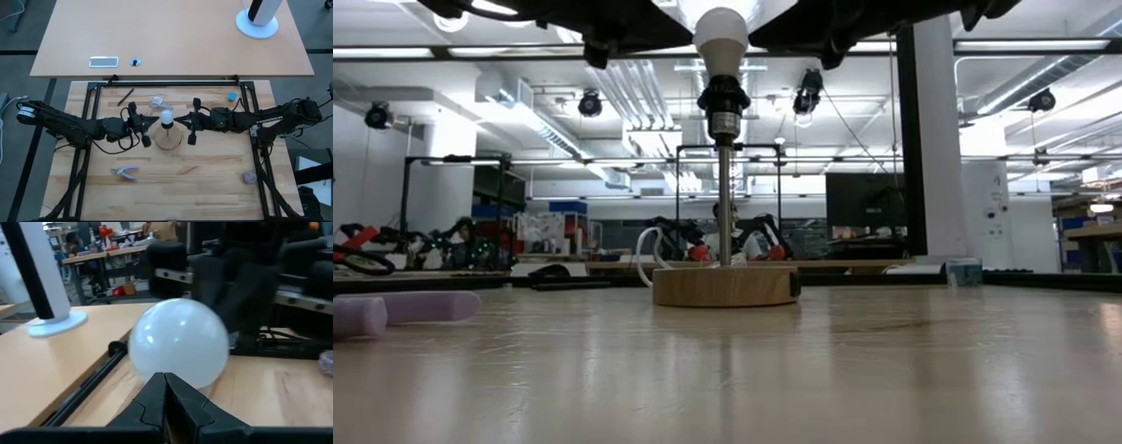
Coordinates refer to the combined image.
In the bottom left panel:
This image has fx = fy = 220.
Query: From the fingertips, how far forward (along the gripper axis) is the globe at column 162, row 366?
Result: around 2.2 centimeters
